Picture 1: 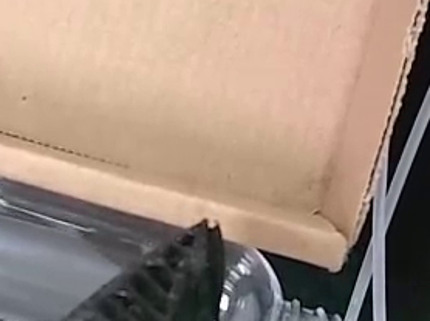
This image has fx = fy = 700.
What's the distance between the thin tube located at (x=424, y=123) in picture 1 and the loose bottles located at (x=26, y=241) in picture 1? Somewhere around 0.105 m.
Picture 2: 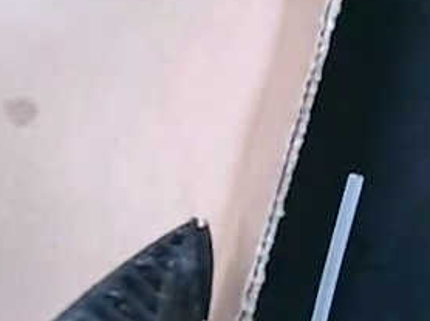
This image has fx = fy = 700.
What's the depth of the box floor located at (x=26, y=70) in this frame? Depth: 0.160 m.
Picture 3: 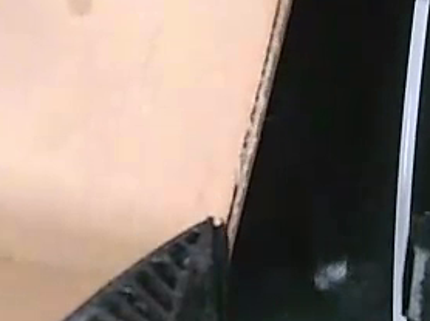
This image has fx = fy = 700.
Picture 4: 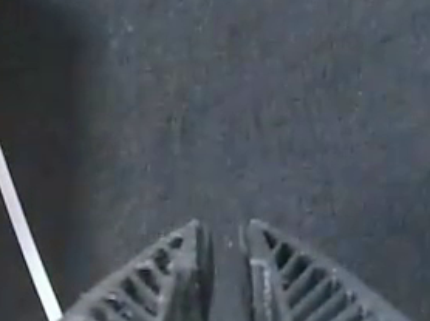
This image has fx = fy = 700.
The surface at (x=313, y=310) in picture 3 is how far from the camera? 0.174 m from the camera.
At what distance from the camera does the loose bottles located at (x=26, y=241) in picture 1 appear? Maybe 0.163 m.
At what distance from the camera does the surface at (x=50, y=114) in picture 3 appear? Approximately 0.183 m.
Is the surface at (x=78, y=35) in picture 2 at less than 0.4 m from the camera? Yes.
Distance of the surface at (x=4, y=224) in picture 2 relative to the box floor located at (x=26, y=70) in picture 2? Best guess: 0.034 m.
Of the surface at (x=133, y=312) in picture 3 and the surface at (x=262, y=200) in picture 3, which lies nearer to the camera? Pretty sure it's the surface at (x=133, y=312) in picture 3.
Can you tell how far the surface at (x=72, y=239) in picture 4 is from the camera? Approximately 0.192 m.
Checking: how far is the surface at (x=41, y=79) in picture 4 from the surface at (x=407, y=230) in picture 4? It's about 0.114 m.
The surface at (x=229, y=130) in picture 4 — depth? Close to 0.200 m.
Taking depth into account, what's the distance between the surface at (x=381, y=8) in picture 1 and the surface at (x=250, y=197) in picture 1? Estimated: 0.062 m.
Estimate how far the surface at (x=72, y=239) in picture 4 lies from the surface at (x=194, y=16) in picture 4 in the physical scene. It comes to 0.076 m.
